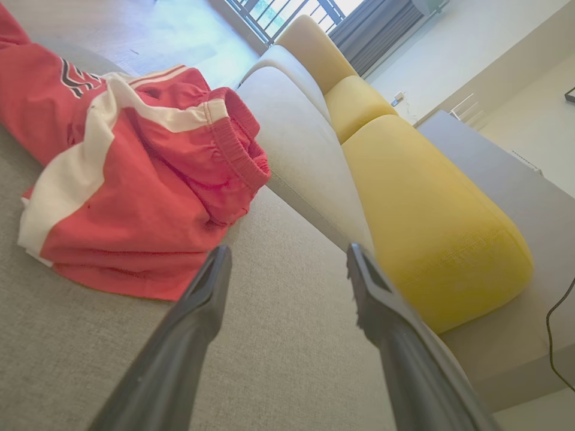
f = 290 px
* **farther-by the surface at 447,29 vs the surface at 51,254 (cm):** 237
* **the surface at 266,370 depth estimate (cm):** 24
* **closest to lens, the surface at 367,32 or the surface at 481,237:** surface at 481,237
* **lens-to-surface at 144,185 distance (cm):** 19
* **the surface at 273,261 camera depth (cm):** 34
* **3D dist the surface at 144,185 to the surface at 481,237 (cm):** 82
